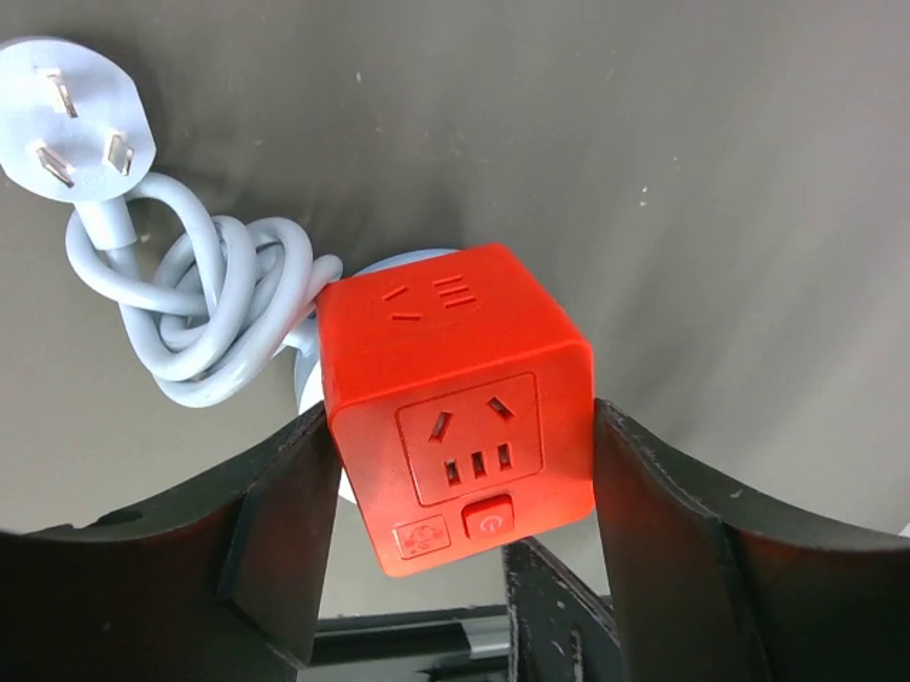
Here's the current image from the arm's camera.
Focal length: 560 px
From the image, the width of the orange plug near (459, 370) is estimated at 2.3 inches.
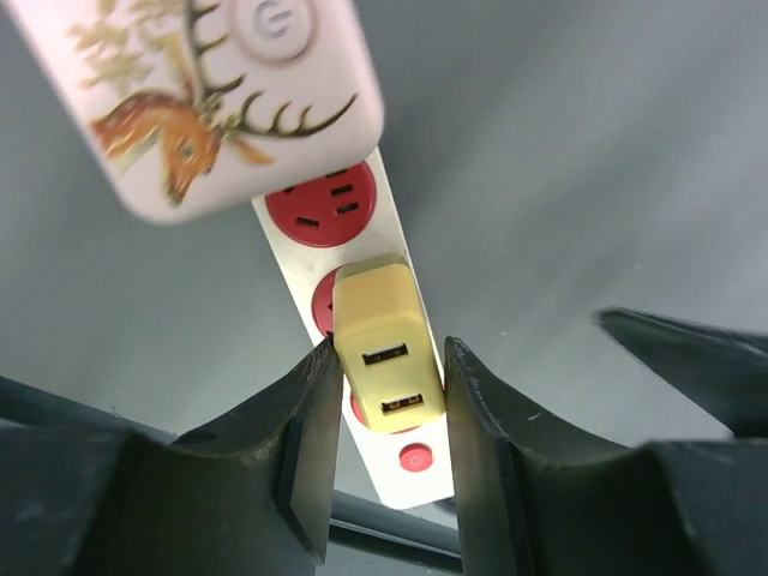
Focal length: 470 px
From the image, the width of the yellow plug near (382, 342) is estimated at 1.0 inches.
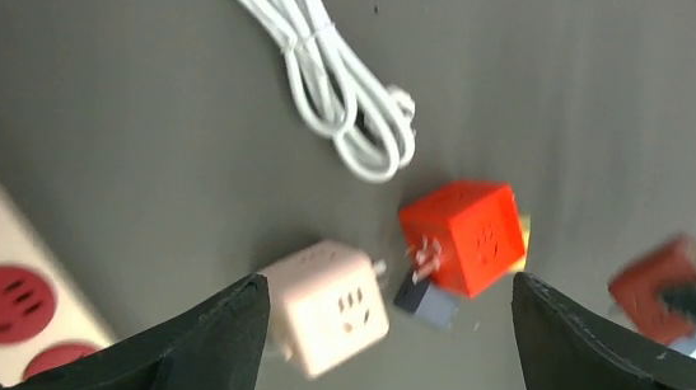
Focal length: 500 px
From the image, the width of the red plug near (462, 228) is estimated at 3.2 inches.
